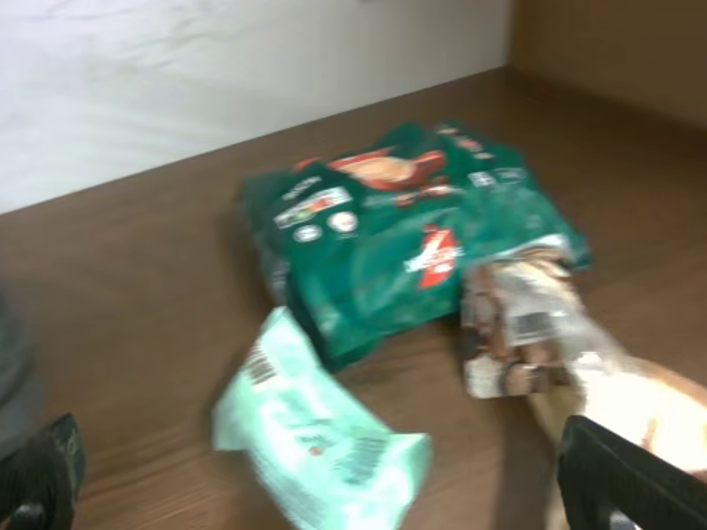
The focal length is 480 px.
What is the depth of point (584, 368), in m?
0.231
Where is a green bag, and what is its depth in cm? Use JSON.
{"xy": [399, 221], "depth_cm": 30.9}
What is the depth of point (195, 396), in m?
0.306
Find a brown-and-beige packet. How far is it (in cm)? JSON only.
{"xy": [525, 318], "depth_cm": 27.0}
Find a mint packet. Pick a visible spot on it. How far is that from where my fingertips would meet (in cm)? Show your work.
Where the fingertips would meet: at (320, 438), depth: about 9.5 cm
Mint packet: at (318, 433), depth: about 23.6 cm
Ahead = object depth - fingertip depth = 23.6 - 9.5 = 14.1 cm
Right of the fingertips: about -0.1 cm
Down from the fingertips: about 4.9 cm
Straight-line distance = sqrt(ahead^2 + right^2 + down^2) = sqrt(14.1^2 + (-0.1)^2 + 4.9^2) = 14.9 cm
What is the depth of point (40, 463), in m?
0.081
